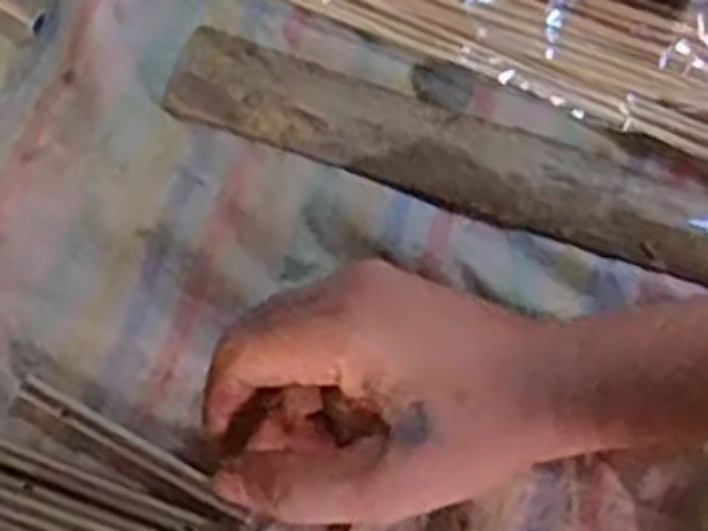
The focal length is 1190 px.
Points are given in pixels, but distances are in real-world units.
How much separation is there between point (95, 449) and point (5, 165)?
0.385 ft

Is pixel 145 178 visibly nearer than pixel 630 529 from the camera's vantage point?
No

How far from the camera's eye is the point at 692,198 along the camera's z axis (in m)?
0.46

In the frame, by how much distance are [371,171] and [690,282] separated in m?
0.13

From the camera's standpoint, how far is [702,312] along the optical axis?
0.39m

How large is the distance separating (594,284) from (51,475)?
0.21m

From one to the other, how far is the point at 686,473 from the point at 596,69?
16.2 centimetres

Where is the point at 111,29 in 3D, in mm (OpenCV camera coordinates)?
(-99, -97, 498)

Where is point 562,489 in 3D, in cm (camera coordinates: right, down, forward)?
(7.6, 8.1, 43.3)

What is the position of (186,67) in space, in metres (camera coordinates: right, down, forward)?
(-0.067, -0.080, 0.488)

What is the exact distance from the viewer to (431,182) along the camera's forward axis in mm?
472

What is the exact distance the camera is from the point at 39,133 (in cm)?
48.2

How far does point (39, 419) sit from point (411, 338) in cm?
15.0

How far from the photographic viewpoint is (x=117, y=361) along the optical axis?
0.46 metres

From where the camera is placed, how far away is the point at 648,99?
465 millimetres

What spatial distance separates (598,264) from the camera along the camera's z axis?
0.46 metres

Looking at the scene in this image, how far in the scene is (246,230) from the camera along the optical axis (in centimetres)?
47.1

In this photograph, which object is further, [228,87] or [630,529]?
[228,87]

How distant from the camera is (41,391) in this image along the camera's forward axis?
0.46m

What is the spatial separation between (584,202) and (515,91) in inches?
2.15
